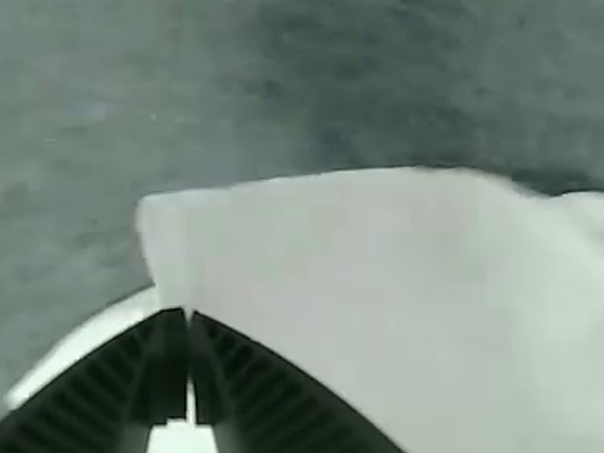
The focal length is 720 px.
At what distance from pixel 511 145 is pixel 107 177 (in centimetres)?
13.4

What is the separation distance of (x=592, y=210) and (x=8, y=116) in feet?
0.639

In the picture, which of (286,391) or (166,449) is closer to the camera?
(286,391)

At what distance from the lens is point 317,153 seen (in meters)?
0.239

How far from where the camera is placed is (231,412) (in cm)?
10.5

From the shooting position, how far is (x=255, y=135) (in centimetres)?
24.0

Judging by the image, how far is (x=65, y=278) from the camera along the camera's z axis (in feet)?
0.799

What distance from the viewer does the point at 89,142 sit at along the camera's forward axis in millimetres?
242

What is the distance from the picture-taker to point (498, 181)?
0.756 ft

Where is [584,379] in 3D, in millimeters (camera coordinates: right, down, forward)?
(86, 46, 232)

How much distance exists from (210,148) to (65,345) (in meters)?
0.085

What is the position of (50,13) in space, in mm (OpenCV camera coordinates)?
(-87, -74, 240)

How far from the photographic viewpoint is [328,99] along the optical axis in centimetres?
23.8

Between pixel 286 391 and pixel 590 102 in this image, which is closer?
pixel 286 391

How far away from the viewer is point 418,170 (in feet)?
0.780

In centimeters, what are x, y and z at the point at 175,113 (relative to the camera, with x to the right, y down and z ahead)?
(-4.3, -3.8, 24.0)

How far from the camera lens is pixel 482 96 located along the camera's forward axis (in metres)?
0.237

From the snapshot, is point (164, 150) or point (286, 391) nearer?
point (286, 391)

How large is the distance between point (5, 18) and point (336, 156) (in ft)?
0.410

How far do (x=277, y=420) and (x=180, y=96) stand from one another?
159 mm

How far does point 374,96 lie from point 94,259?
11.0 cm
